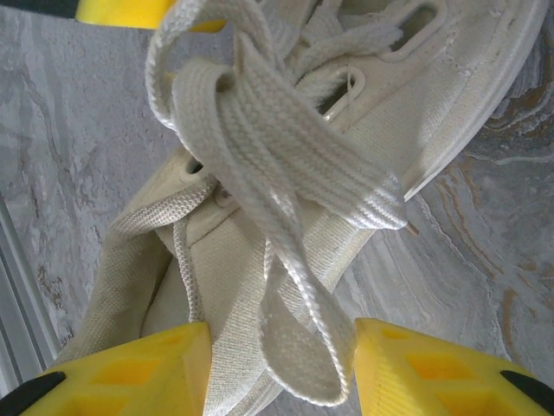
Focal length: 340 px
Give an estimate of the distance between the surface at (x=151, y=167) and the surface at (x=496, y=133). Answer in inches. Approximately 7.2 in
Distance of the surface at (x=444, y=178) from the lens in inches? Approximately 5.5 in
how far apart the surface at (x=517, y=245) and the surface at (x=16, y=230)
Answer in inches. Approximately 13.0 in
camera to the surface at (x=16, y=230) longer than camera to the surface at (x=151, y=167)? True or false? True
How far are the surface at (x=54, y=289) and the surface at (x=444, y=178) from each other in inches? Approximately 10.2 in
